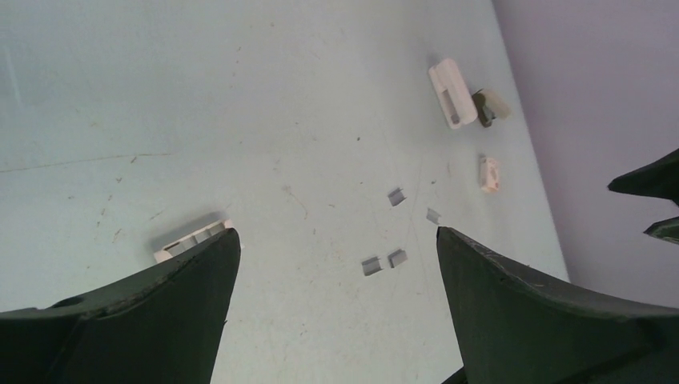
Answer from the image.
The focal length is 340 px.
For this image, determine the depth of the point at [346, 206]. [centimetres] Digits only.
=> 39.1
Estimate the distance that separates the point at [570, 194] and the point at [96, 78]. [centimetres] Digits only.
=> 82.6
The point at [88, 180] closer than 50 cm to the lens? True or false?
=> true
